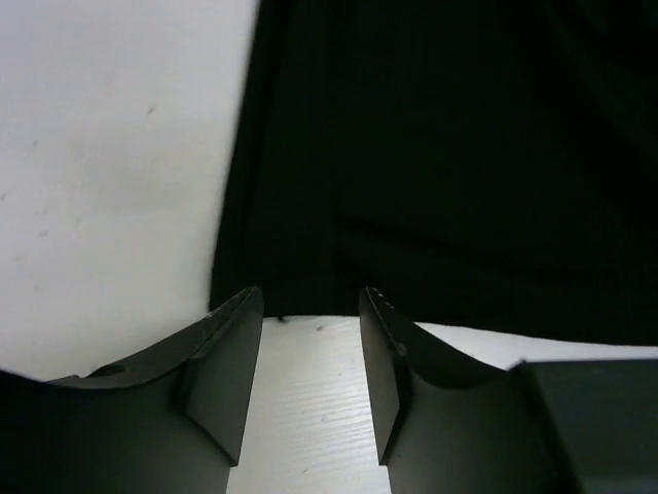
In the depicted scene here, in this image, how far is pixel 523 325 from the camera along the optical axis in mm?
228

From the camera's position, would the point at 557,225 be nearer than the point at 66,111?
No

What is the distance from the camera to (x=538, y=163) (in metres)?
0.229

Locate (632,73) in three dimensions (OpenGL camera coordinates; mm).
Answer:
(189, 109, -241)

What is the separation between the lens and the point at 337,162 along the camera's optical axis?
0.674ft

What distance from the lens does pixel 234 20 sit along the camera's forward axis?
20.3 cm

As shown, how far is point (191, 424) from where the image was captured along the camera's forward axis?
0.247ft

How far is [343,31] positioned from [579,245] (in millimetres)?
181

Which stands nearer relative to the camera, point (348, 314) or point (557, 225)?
point (348, 314)

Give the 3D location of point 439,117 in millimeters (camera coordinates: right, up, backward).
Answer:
(64, 73, -217)

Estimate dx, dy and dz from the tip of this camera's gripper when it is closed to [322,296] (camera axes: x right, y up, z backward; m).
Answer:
(0.005, -0.005, -0.052)

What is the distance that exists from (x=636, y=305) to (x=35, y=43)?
0.356 metres

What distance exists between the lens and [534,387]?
3.4cm

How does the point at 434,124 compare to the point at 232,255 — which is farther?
the point at 434,124

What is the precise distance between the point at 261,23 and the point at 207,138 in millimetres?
65

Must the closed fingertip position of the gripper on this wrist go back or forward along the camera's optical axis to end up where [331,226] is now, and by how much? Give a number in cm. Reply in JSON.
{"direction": "forward", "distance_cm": 5.4}

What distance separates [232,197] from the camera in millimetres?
197

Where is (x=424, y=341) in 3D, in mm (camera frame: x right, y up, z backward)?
(24, -20, -92)

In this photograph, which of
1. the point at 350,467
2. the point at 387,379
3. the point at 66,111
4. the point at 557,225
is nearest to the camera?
the point at 387,379

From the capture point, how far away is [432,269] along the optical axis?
0.215 meters

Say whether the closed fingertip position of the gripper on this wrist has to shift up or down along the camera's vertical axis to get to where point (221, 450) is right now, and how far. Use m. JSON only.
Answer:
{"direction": "down", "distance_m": 0.031}

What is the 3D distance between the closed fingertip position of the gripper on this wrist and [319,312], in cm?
5.5

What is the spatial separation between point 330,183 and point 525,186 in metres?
0.115

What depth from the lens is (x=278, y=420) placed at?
0.204 meters

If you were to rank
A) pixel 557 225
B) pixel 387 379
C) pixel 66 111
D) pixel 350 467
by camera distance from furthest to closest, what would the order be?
pixel 557 225, pixel 350 467, pixel 66 111, pixel 387 379

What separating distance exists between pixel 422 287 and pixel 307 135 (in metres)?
0.099

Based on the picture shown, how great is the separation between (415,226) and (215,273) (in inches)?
4.18
